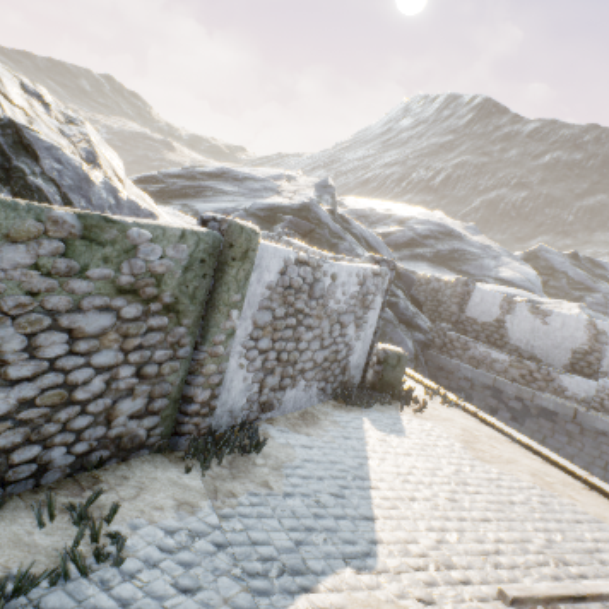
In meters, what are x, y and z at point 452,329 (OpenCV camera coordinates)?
(6.04, 0.96, 22.36)

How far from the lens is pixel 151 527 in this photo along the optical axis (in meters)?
5.81

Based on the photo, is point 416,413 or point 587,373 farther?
point 587,373

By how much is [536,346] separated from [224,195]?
16416 millimetres

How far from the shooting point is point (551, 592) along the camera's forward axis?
4.16 m

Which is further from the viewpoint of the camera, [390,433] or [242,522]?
[390,433]

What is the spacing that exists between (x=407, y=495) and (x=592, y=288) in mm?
36112

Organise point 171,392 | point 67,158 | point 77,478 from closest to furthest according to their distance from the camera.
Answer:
point 77,478
point 171,392
point 67,158

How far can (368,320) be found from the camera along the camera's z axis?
12.4m

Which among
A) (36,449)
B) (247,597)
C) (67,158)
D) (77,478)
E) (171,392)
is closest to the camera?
(247,597)

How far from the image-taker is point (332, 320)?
10.9 metres

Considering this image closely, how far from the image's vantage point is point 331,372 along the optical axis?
11.5 m

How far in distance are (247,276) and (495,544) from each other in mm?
4885

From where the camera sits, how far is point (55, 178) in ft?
25.6

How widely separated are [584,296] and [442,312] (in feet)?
64.0

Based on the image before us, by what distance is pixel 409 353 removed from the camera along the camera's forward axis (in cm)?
2100

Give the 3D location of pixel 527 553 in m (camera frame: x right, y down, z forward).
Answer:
(2.96, 3.27, 7.46)

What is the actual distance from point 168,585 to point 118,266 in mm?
3150

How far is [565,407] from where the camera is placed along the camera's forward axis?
1894 centimetres

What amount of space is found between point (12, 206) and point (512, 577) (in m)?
6.80

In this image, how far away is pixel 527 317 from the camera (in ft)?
69.3

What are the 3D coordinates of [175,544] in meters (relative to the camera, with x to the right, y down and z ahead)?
(-1.28, 2.37, 5.64)
